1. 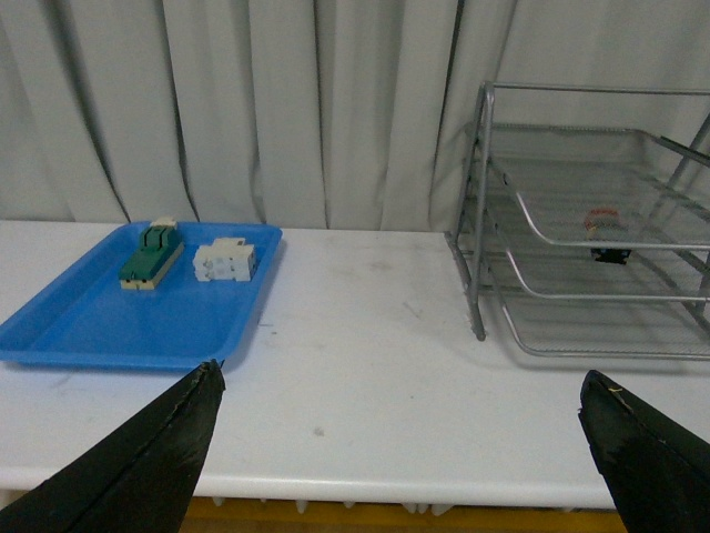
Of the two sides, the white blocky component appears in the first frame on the left.
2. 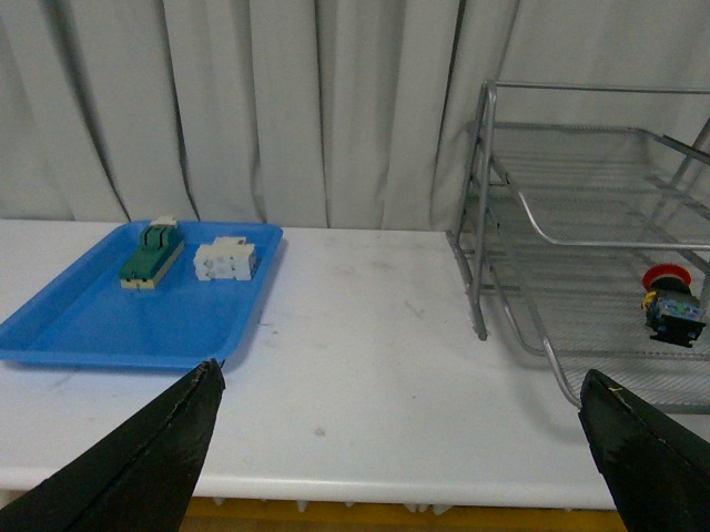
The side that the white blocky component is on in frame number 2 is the left.
